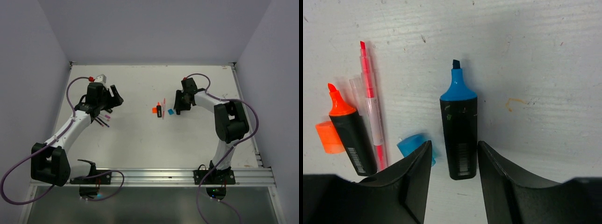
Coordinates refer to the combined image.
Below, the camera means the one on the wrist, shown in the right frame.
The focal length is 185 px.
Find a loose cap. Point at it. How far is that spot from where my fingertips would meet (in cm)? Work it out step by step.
Where the fingertips would meet: pixel (454, 136), depth ≈ 14.9 cm
Loose cap: pixel (329, 136), depth ≈ 18.1 cm
Ahead = object depth - fingertip depth = 18.1 - 14.9 = 3.2 cm
Right of the fingertips ≈ -12.6 cm
Down from the fingertips ≈ 0.4 cm
Straight-line distance = sqrt(ahead^2 + right^2 + down^2) = sqrt(3.2^2 + (-12.6)^2 + 0.4^2) = 13.0 cm
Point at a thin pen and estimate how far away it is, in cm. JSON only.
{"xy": [372, 112], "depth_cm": 16.2}
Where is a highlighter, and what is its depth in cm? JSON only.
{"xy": [350, 130], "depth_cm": 16.8}
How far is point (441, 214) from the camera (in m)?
0.203
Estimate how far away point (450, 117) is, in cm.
13.3
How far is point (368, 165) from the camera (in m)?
0.187
